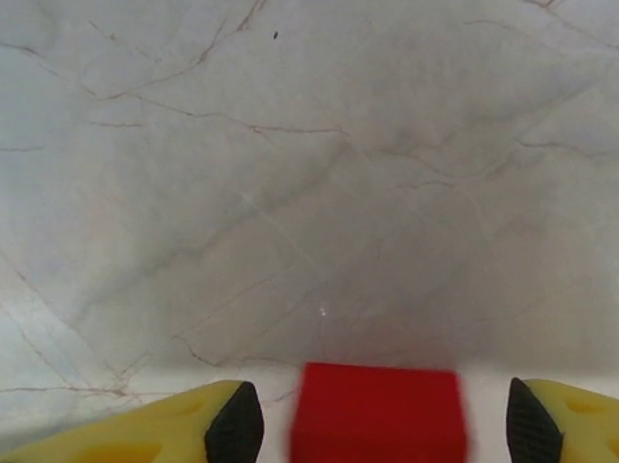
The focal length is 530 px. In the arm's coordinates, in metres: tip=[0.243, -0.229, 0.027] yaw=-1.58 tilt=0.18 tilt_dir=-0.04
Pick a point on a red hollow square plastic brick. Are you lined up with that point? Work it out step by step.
Red hollow square plastic brick: at (377, 434)
Going straight down, the gripper lands at: (382, 407)
Gap right in the picture ≈ -0.001 m
Gap up in the picture ≈ 0.000 m
Picture right, in the arm's axes = (cos(yaw), sin(yaw)) = (cos(-1.58), sin(-1.58)) = (-0.009, -1.000)
Picture up, in the arm's axes = (-sin(yaw), cos(yaw)) = (1.000, -0.009)
Move = gap right × picture right + gap up × picture up = -0.001 × (-0.009, -1.000) + 0.000 × (1.000, -0.009) = (0.000, 0.001) m
New position = tip + move = (0.243, -0.229) + (0.000, 0.001) = (0.243, -0.228) m
Length of the move = √(0.000² + 0.001²) = 0.001 m
Lined up (within 0.02 m)? 0.001 < 0.02, so yes
